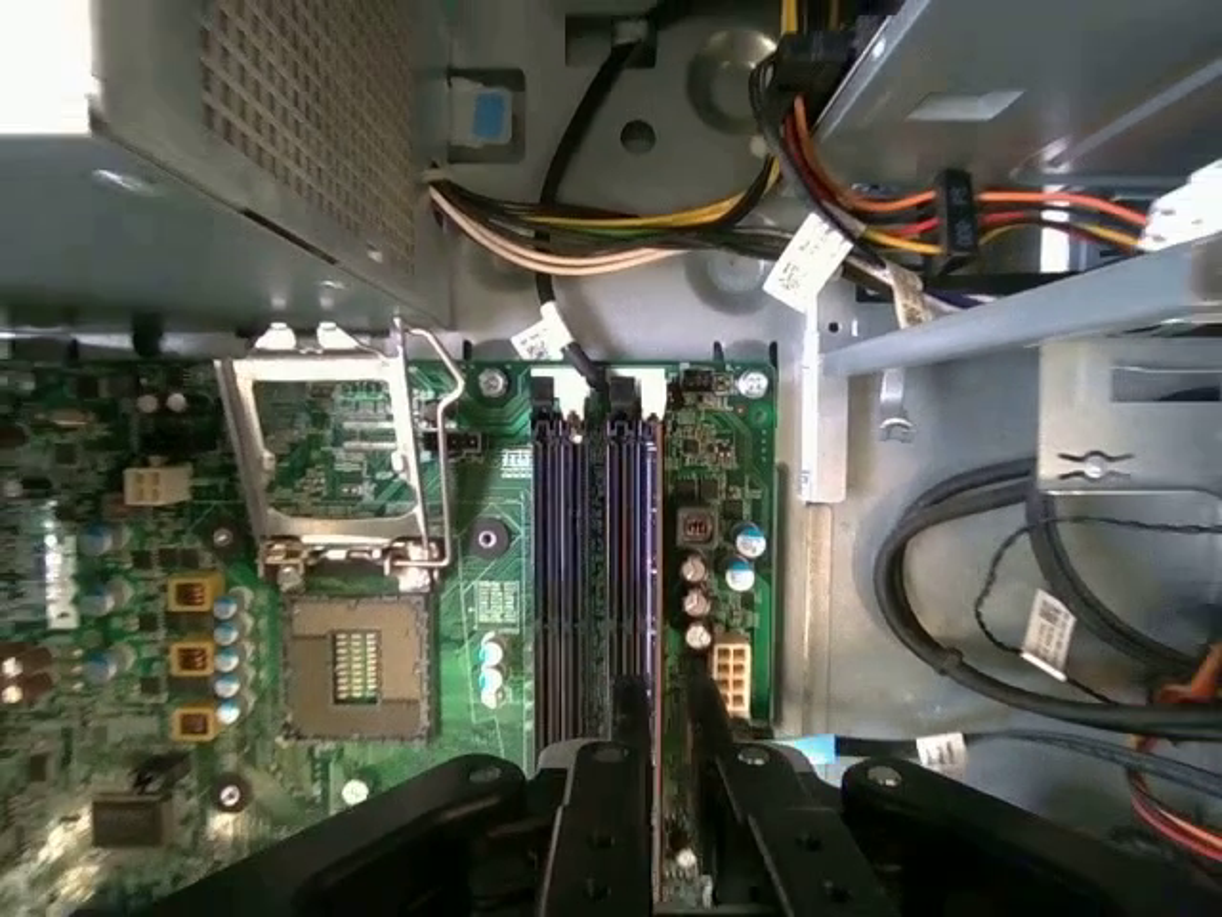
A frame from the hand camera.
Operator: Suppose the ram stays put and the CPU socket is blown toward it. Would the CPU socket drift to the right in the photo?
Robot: Yes
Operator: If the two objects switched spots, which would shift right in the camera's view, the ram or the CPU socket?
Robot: The CPU socket
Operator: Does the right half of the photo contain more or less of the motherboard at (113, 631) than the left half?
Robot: Less
